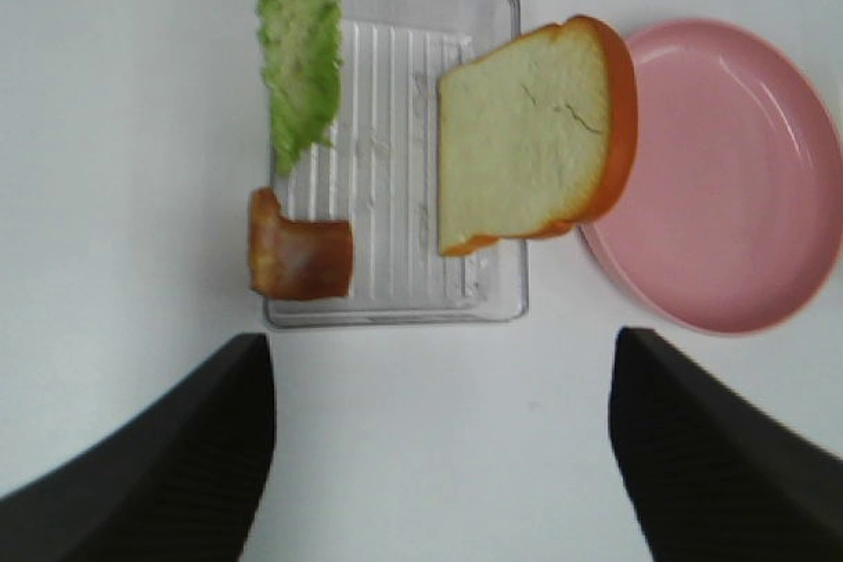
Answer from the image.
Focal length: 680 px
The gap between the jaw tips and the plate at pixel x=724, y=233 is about 38.6 cm.
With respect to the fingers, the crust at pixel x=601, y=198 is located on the right.
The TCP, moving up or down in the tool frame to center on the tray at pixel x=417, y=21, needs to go 2.7 cm up.
